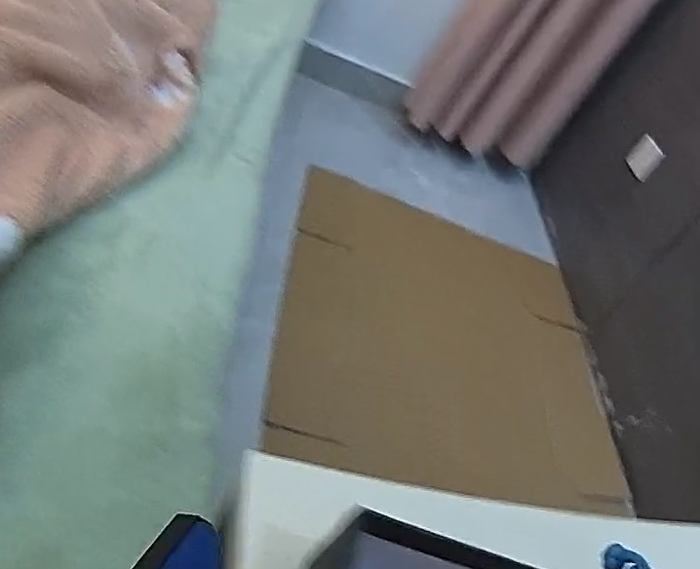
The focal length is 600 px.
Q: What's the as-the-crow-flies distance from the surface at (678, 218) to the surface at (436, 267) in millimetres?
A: Straight line: 528 mm.
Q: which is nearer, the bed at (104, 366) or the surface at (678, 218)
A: the bed at (104, 366)
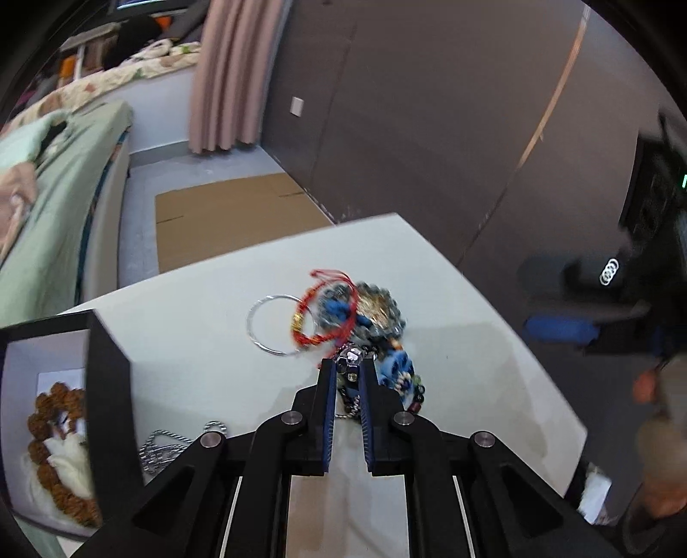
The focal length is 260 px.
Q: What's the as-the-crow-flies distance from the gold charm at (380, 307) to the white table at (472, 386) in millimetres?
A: Straight line: 102 mm.
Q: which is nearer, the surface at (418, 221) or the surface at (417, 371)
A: the surface at (417, 371)
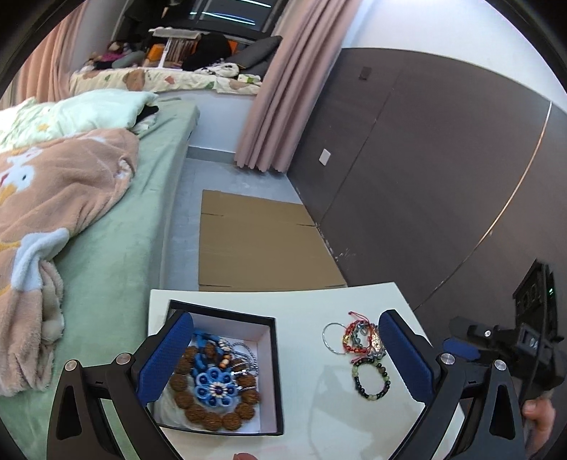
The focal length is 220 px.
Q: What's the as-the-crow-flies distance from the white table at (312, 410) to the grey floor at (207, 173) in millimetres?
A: Straight line: 1493 mm.
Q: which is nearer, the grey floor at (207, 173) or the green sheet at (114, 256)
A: the green sheet
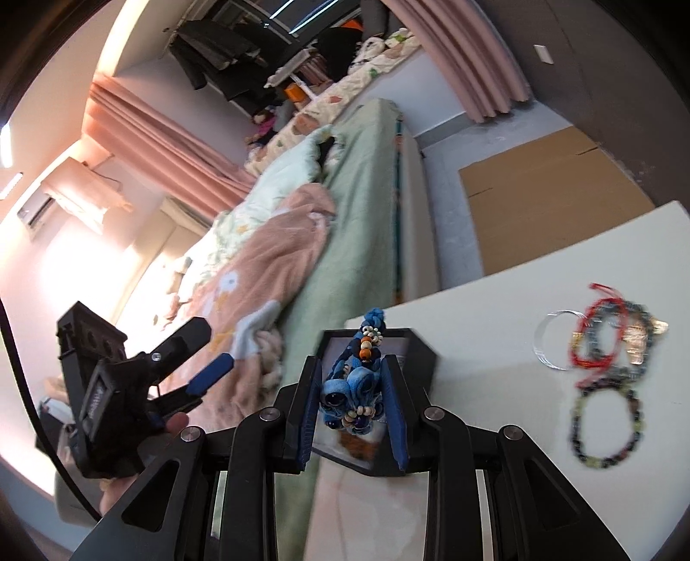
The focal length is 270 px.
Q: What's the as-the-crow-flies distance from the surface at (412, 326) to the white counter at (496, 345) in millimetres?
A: Straight line: 97 mm.
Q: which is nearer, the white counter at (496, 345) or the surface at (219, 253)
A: the white counter at (496, 345)
